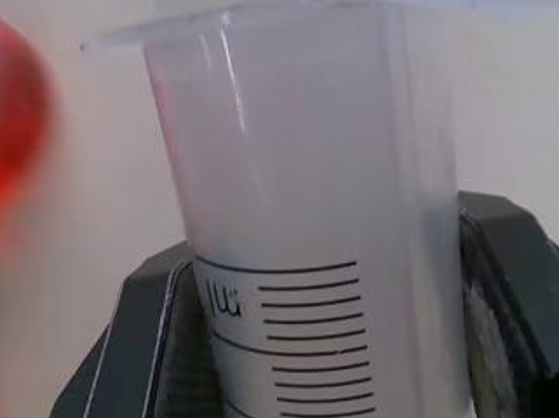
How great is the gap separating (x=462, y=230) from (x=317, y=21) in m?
0.030

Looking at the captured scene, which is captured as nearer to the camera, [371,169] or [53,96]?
[371,169]

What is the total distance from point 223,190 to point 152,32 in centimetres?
1.8

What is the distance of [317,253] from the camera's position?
7.2 centimetres

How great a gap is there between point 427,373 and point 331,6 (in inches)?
1.64

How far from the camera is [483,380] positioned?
0.253 ft

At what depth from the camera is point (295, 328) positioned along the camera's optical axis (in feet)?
0.245

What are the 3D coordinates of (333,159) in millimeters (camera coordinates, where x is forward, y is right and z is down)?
(69, 5, -5)

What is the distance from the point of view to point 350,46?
0.067 metres

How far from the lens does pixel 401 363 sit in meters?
0.076

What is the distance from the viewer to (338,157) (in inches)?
2.73

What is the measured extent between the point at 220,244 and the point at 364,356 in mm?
20

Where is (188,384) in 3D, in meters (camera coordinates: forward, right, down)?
(0.073, -0.010, 0.018)

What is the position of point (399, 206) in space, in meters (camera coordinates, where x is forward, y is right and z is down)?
(0.072, 0.012, 0.000)

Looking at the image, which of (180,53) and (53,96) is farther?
(53,96)

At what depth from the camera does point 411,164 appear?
0.238 feet

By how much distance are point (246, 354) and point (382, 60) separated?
0.035 meters

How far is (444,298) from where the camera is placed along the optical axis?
0.257ft

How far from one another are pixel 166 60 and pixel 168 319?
2.7cm

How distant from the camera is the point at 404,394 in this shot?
78 mm
